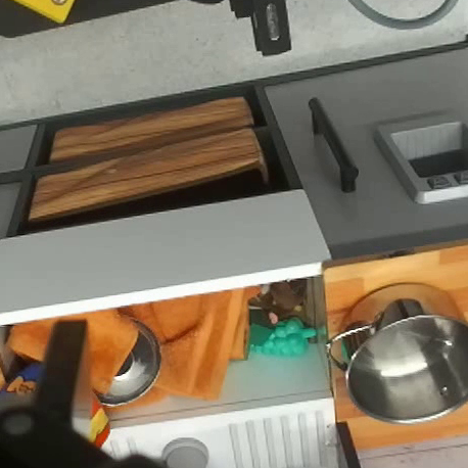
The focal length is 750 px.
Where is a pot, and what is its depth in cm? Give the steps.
Location: (418, 371)
Edge pixels: (381, 288), (438, 417)
Size in pixels = √((438 - 381)² + (417 - 288)²) = 141 px
Physical size ≈ 14.5 cm
Depth = focal length × physical size / size in pixels = 750 × 14.5 / 141 = 77.1 cm
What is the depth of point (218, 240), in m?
0.799
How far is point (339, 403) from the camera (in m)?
0.820
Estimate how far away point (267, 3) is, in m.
0.405
